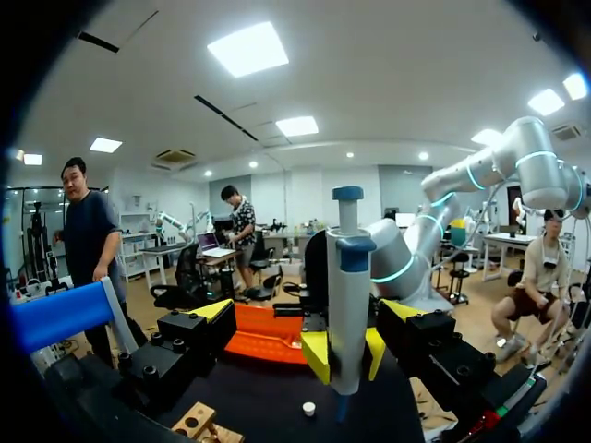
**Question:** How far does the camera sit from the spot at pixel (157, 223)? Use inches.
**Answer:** 86.1

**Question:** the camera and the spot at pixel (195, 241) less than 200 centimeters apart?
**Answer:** No

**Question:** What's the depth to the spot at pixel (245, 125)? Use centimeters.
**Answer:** 267.8

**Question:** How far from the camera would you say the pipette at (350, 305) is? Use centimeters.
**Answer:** 9.9

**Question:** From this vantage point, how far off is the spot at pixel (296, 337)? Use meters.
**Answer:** 0.530

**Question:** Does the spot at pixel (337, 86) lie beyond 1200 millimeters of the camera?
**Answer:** Yes

